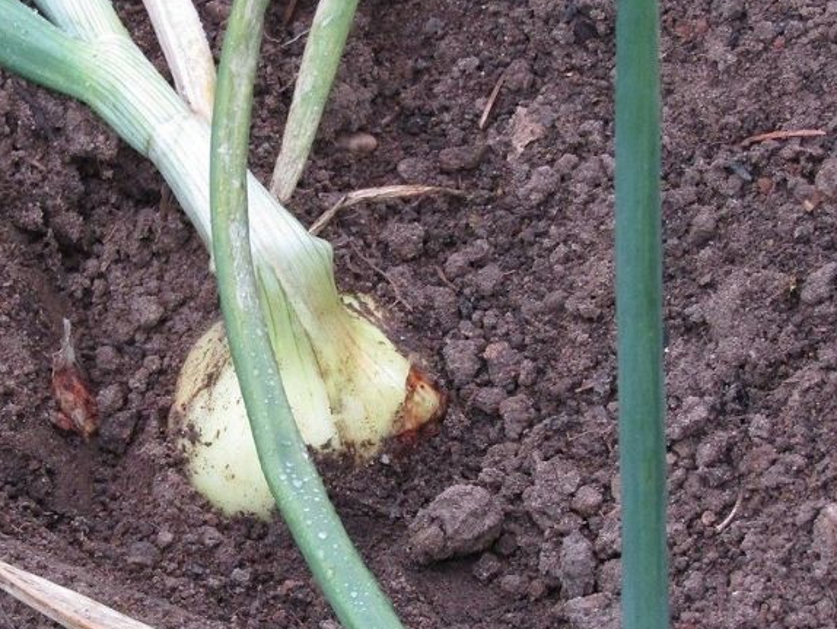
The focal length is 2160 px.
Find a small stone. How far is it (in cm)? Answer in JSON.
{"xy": [455, 524], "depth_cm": 57.9}
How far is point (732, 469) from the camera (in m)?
0.568
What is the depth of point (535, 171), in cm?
64.4
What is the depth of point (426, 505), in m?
0.596
